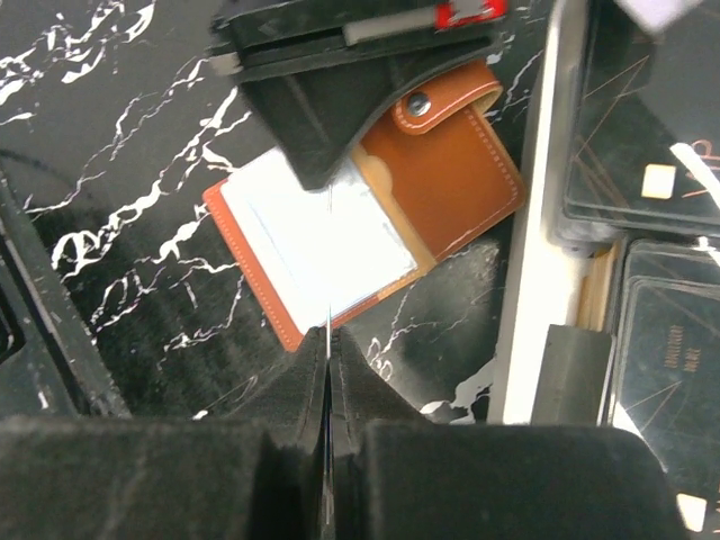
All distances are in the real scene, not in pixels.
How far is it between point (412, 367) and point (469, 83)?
138 millimetres

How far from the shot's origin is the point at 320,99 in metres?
0.19

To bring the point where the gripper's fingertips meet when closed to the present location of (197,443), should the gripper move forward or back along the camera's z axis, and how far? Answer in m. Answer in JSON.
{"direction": "back", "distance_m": 0.117}

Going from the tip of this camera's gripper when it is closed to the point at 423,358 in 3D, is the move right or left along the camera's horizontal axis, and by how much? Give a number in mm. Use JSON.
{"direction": "right", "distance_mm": 42}

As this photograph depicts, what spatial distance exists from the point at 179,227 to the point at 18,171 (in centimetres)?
13.2

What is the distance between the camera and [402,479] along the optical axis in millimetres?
31

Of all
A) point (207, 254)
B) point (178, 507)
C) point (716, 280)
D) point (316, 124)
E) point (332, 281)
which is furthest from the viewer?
point (207, 254)

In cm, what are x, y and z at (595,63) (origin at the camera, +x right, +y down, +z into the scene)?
(8.3, -7.3, 17.5)

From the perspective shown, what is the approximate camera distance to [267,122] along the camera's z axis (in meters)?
0.20

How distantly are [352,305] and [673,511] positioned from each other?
226mm

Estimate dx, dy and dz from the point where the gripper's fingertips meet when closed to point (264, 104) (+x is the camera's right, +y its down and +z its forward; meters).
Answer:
(-0.029, -0.087, 0.045)

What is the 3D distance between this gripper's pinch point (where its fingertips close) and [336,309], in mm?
108

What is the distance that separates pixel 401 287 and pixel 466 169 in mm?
68

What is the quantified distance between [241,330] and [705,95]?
23.0 cm

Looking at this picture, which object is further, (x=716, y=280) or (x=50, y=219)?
(x=50, y=219)

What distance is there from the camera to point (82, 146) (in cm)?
30.4

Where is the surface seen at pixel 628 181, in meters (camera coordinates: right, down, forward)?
(0.091, -0.030, 0.171)

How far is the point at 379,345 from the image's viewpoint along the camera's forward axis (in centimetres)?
25.6

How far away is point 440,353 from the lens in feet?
0.82

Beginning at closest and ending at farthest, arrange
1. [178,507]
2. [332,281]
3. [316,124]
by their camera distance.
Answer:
1. [178,507]
2. [316,124]
3. [332,281]

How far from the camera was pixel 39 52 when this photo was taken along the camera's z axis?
0.32m

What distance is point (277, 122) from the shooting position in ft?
0.67

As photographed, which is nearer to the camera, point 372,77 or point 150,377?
point 372,77

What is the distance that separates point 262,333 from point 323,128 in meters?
0.12

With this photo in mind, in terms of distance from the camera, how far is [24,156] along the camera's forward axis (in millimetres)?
314

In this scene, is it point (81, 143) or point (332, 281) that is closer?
point (332, 281)

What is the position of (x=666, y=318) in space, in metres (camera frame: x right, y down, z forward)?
(0.108, 0.017, 0.176)
